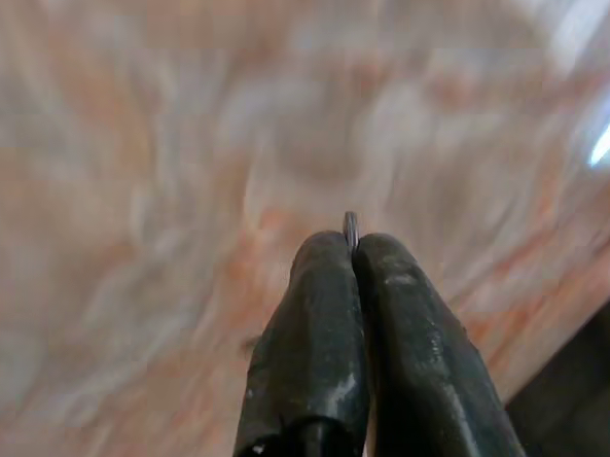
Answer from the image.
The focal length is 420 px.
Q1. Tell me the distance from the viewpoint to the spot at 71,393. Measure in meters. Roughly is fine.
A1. Roughly 0.27 m.

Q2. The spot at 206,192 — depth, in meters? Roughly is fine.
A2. Its depth is about 0.22 m.

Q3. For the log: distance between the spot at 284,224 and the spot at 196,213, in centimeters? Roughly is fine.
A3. Looks like 6 cm.

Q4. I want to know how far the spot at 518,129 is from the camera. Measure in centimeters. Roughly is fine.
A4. Roughly 29 cm from the viewpoint.

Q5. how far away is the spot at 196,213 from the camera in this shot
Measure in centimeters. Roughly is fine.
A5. Looks like 23 cm.

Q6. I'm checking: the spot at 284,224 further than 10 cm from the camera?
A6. yep

